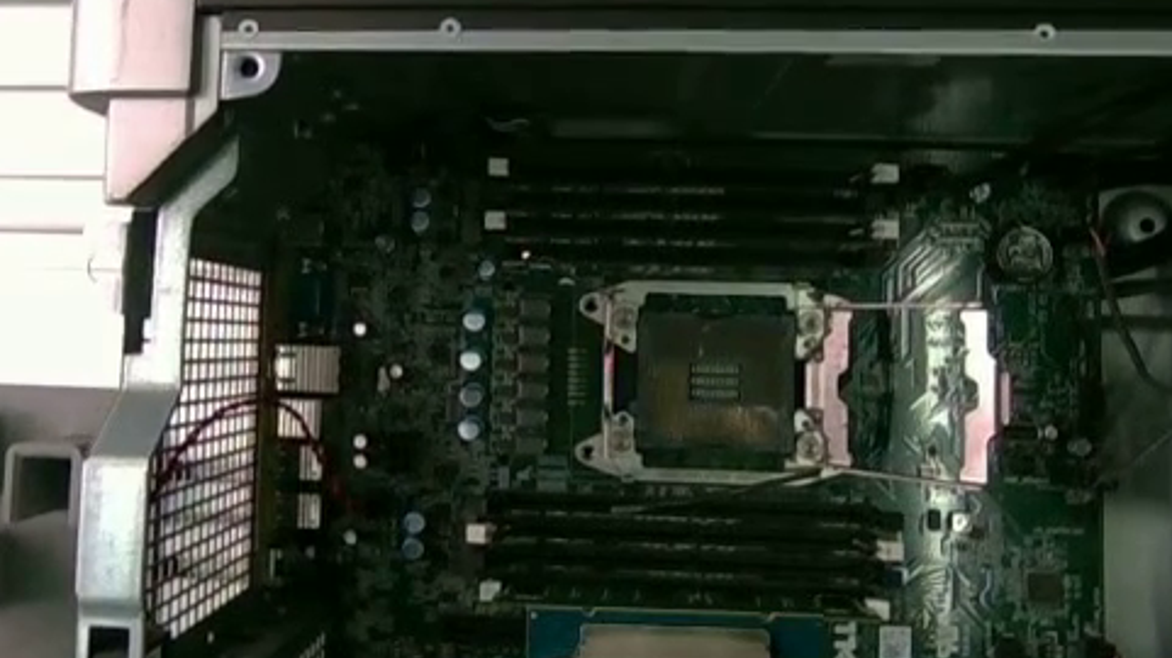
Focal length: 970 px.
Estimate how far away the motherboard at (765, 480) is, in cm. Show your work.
Actual size ~ 29.4 cm
Endpoints: (288, 441), (1096, 508)
Size in the image = sqrt((1096 - 288)**2 + (508 - 441)**2) = 811 px
Distance from the camera = focal length * actual size / size in the image = 970 * 29.4 / 811 = 35.2 cm
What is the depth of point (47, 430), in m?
0.394
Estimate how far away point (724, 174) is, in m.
0.359
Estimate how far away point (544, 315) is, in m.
0.361
